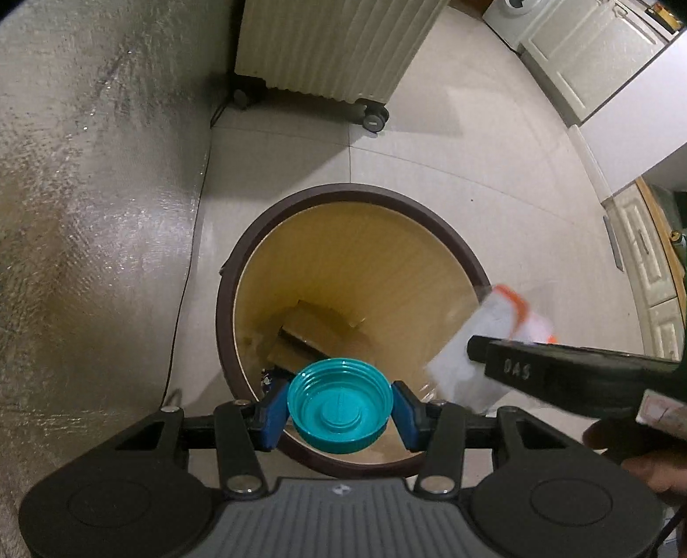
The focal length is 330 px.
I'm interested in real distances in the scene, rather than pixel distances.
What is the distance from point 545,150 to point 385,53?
896mm

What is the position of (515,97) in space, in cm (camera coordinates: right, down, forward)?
(78.7, -86.3, 119.7)

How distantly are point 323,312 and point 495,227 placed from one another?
51.0 cm

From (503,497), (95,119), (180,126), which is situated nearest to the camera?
(503,497)

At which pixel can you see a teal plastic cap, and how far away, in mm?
[341, 405], 130 mm

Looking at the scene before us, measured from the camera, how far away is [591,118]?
112.1cm

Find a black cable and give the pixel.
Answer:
(186, 279)

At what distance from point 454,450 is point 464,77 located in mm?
1394

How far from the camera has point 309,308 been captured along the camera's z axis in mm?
454

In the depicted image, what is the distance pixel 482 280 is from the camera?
11.64 inches

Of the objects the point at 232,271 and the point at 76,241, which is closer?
the point at 76,241

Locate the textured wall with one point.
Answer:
(78, 211)

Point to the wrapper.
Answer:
[483,319]

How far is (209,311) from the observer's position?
45.7 centimetres

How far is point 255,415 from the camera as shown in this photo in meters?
0.100

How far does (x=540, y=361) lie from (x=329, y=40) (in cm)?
63.4

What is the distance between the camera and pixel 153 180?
0.900 ft

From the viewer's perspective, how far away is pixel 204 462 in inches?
14.62

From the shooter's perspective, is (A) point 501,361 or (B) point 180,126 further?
(B) point 180,126

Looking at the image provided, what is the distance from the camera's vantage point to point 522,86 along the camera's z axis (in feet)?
4.350

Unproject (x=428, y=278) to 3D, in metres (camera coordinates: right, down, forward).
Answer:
(0.090, -0.002, 0.341)
